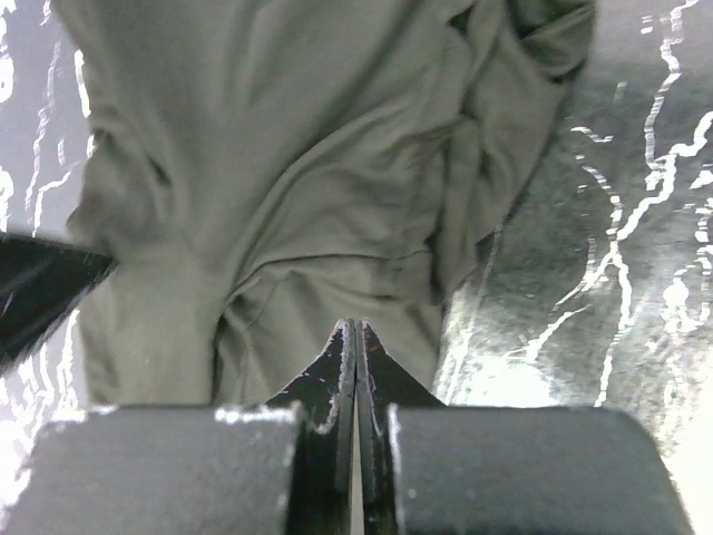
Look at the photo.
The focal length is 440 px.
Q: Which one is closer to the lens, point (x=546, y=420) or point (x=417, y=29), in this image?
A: point (x=546, y=420)
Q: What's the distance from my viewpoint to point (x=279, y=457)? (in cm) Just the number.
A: 3.3
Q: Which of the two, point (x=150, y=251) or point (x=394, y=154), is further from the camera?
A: point (x=150, y=251)
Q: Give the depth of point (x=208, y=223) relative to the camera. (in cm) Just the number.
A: 22.1
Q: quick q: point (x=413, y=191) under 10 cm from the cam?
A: no
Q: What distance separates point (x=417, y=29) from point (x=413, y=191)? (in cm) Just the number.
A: 6.1
